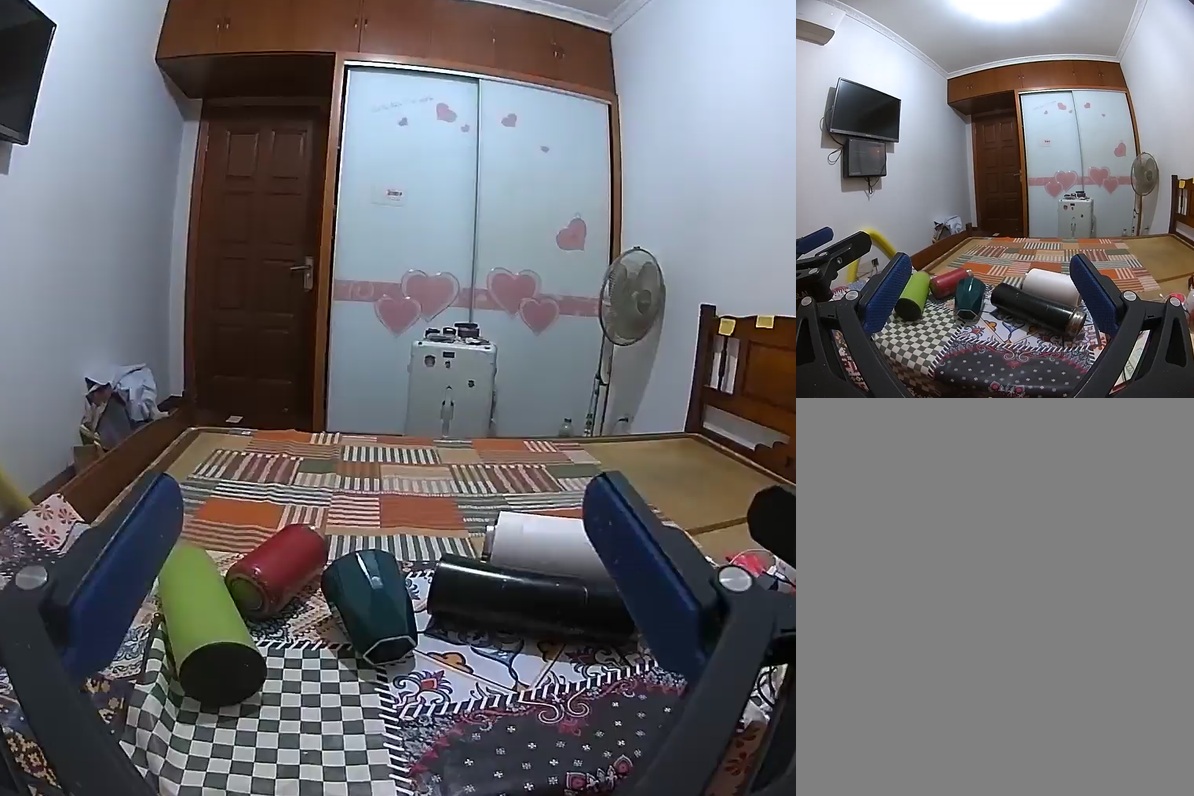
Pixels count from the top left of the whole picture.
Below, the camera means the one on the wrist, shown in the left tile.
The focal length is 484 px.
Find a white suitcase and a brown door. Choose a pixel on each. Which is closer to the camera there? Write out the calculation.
White suitcase: at (450, 385), depth ≈ 200.6 cm
Brown door: at (262, 263), depth ≈ 287.3 cm
Depths: 200.6 < 287.3
Closer: white suitcase
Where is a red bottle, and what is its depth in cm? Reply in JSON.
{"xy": [277, 570], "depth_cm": 39.2}
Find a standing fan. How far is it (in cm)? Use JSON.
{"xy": [631, 295], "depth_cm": 186.4}
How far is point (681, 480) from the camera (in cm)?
117.8
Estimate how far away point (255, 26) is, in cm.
210.4
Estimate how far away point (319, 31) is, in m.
2.132
